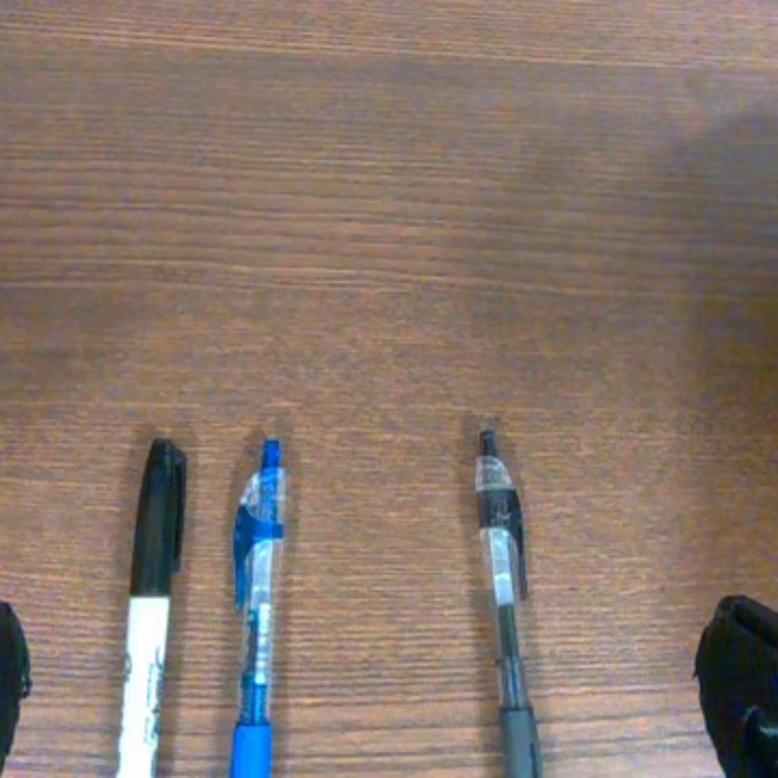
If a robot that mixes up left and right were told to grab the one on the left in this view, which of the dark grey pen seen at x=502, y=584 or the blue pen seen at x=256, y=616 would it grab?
the dark grey pen

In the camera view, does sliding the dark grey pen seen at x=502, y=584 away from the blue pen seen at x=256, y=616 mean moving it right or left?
right

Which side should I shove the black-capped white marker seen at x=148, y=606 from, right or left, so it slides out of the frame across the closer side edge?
right

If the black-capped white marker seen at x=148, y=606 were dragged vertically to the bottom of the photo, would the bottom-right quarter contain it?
no

